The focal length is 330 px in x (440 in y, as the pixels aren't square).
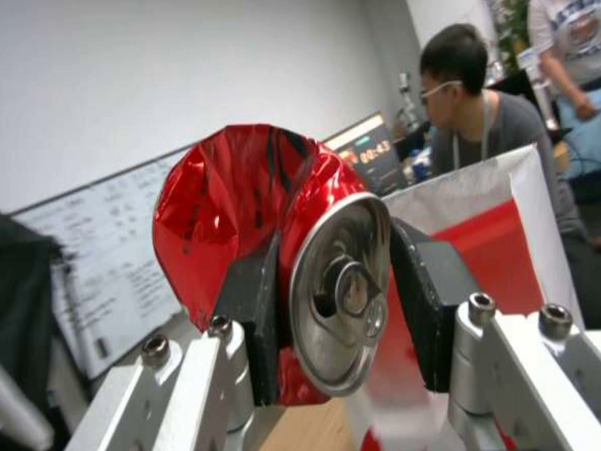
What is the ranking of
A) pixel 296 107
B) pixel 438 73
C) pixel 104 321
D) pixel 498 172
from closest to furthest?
pixel 498 172
pixel 438 73
pixel 104 321
pixel 296 107

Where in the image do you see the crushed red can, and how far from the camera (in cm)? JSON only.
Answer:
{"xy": [255, 214], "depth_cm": 13.2}

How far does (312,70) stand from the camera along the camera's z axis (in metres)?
4.073

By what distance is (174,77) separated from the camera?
284.5cm

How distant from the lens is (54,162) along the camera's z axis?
217.9 centimetres

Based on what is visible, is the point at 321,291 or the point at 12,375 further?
the point at 12,375

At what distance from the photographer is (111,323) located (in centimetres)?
217.4

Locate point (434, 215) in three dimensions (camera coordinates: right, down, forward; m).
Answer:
(0.228, -0.012, 0.557)

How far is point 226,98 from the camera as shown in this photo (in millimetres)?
3162

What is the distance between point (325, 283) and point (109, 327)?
2.459m

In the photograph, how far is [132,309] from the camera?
226.6 centimetres

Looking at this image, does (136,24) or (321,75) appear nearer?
(136,24)

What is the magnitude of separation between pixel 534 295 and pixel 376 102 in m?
4.970

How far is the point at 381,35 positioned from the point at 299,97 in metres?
2.167

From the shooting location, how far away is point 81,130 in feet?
7.574

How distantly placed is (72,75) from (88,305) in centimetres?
121.4

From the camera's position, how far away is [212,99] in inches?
120.41

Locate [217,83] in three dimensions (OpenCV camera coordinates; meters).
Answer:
(-0.774, -1.003, 3.129)
